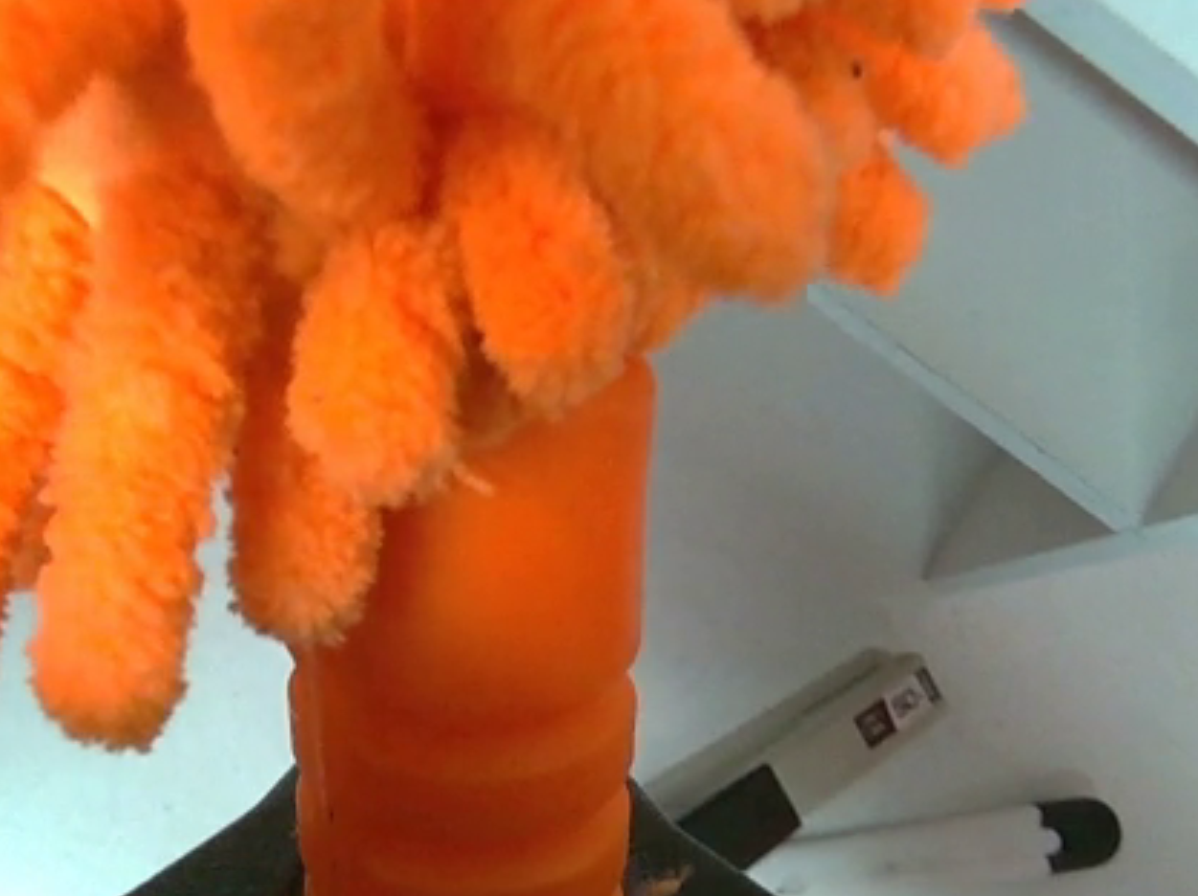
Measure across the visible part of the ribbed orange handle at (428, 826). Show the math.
Physical span ≈ 2.4 cm
Edge pixels: (304, 819), (625, 837)
Span in pixels = √((625 − 304)² + (837 − 819)²) = 322 px
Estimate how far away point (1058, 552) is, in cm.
37.3
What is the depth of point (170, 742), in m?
0.406
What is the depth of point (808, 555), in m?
0.448
